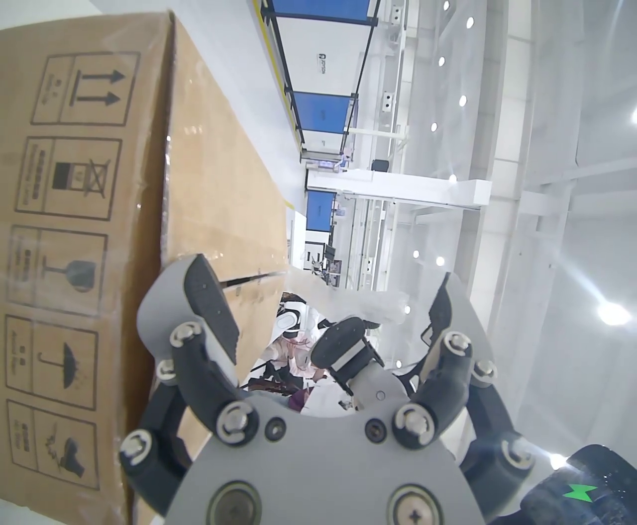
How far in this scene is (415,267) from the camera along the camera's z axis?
6538mm

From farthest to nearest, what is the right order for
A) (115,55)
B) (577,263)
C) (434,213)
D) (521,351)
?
(434,213) > (521,351) > (577,263) > (115,55)

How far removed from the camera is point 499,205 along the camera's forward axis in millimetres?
4335

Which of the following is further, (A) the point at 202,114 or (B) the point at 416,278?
(B) the point at 416,278

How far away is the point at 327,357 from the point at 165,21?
234 mm

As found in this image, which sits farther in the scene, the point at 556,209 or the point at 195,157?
the point at 556,209

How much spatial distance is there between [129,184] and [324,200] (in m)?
6.842

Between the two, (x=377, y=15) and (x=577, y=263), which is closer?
(x=377, y=15)

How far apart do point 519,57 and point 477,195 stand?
2.488 meters

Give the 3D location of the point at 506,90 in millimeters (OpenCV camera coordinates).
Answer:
(3157, -3003, 3852)

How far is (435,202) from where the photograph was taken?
16.862 ft

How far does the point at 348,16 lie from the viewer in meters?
2.176

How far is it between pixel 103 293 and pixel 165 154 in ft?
0.194

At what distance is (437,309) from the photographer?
10.7 cm

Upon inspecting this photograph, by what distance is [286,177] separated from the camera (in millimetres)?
4454

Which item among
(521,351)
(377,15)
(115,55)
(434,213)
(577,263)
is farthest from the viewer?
(434,213)

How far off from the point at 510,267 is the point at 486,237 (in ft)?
2.419

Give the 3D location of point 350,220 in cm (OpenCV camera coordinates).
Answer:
(76.7, -122.8, 706.4)

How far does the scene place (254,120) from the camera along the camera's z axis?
8.204ft

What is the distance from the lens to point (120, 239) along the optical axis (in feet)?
0.281

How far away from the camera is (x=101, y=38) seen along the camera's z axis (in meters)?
0.079

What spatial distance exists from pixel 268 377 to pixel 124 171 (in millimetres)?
2974

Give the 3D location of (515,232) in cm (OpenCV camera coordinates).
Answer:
(352.9, -54.5, 428.1)
